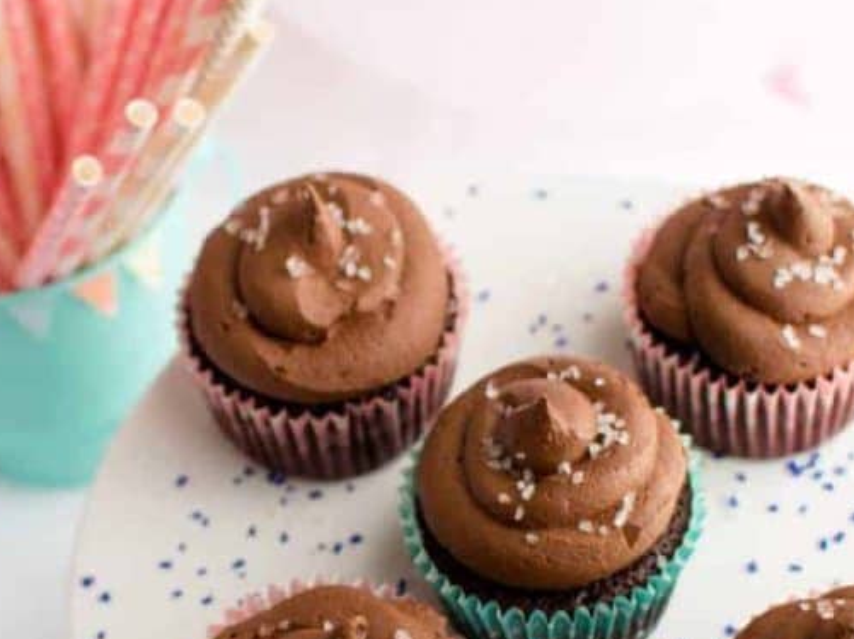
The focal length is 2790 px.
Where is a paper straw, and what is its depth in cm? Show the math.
Pixel: (120, 171)
Endpoints: (87, 259), (145, 99)
Span in the image = sqrt((145 - 87)^2 + (259 - 99)^2) = 170 px
Actual span ≈ 4.2 cm
Distance = focal length * actual span / span in the image = 2790 * 4.2 / 170 = 68.9 cm
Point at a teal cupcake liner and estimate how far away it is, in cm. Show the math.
Pixel: (556, 627)
Endpoints: (440, 600), (665, 607)
Span in the image = sqrt((665 - 440)^2 + (607 - 600)^2) = 225 px
Actual span ≈ 5.1 cm
Distance = focal length * actual span / span in the image = 2790 * 5.1 / 225 = 63.2 cm
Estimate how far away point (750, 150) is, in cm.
84.5
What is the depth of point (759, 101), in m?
0.840
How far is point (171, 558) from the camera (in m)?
0.676
